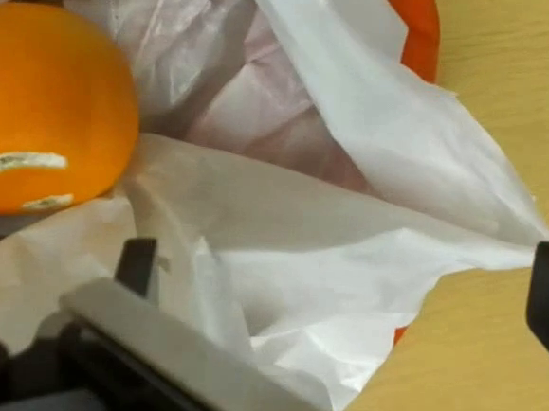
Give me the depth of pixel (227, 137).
10.6 inches
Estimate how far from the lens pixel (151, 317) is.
4.4 inches
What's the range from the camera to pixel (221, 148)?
10.6 inches
